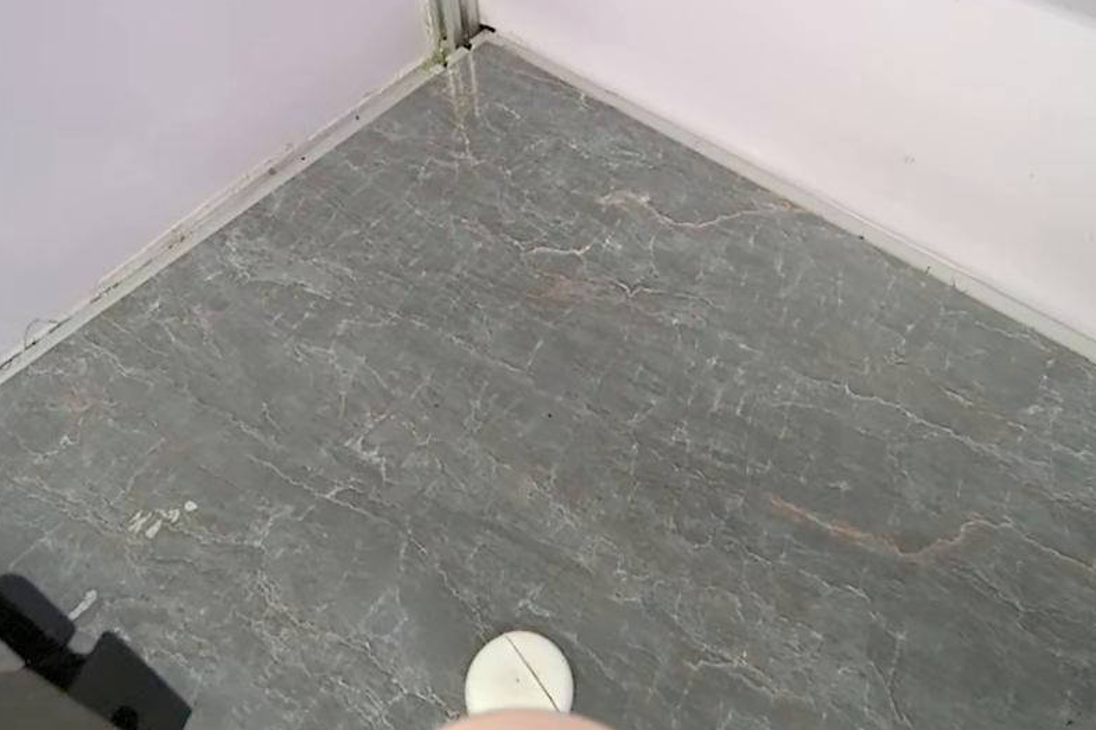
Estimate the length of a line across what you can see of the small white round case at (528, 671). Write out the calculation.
Real size ≈ 4.8 cm
Endpoints: (467, 673), (572, 670)
Apparent size = √((572 − 467)² + (673 − 670)²) = 105 px
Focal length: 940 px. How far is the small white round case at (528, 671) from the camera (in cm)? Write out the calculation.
Depth = focal length × real size / apparent size = 940 × 4.8 / 105 = 43.0 cm
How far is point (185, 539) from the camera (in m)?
0.511
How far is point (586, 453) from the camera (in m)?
0.528
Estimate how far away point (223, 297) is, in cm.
62.2
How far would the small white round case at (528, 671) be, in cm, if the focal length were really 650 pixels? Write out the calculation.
Depth = focal length × real size / apparent size = 650 × 4.8 / 105 = 29.7 cm
